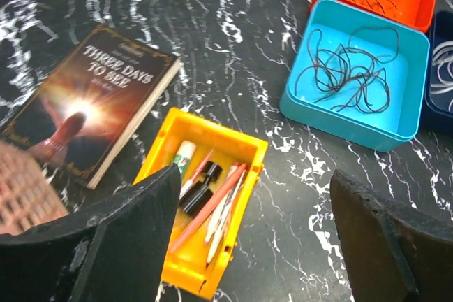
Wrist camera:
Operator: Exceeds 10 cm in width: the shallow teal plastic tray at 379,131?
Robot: Yes.
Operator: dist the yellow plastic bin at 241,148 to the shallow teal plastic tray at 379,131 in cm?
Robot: distance from the yellow plastic bin at 241,148 to the shallow teal plastic tray at 379,131 is roughly 18.3 cm
